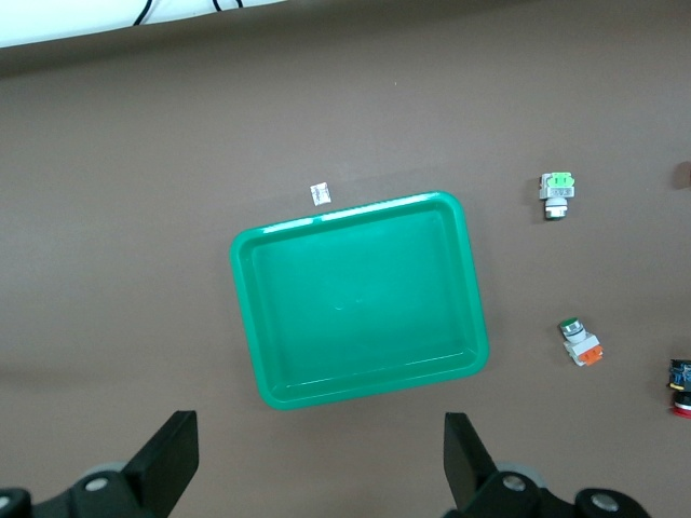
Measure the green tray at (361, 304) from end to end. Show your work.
Real size ≈ 33.3 cm
Edge pixels: (244, 325), (475, 278)
Apparent size = √((475 − 244)² + (325 − 278)²) = 236 px
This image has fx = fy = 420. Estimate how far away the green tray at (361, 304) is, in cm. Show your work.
Depth = focal length × real size / apparent size = 420 × 33.3 / 236 = 59.3 cm
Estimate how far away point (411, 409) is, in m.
0.63
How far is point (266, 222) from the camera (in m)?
0.61
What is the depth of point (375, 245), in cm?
61.0
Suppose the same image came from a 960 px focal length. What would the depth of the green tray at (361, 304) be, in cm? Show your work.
Depth = focal length × real size / apparent size = 960 × 33.3 / 236 = 135.5 cm
